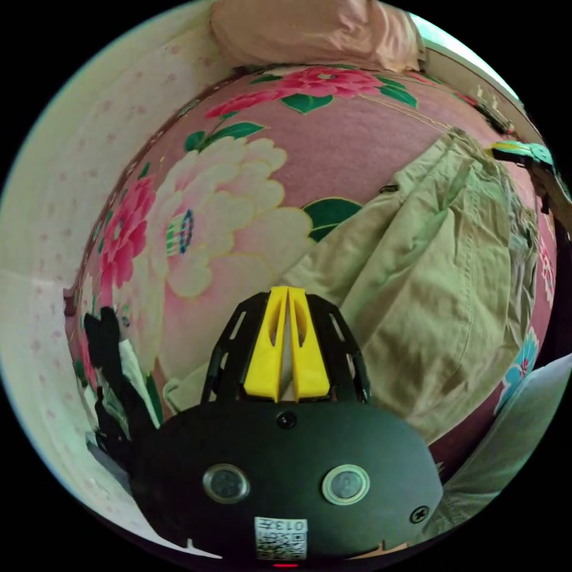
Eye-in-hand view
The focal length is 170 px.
For the spot at (x=248, y=272) and the spot at (x=185, y=217), which is farther from the camera? Tell me briefly. -> The spot at (x=185, y=217).
Tell me how far into the scene the spot at (x=164, y=251) sits, measured from the camera. Tell me briefly. -> Roughly 12.4 inches from the viewpoint.
The spot at (x=257, y=434): less than 0.71 inches from camera? (Y/N) -> N
Which of the spot at (x=200, y=235) and the spot at (x=341, y=246) is at the front, depth-wise? Tell me briefly. -> The closer one is the spot at (x=341, y=246).
Could you estimate how far the spot at (x=196, y=372) is from the camera? Tell me briefly. -> 8.5 inches or so.
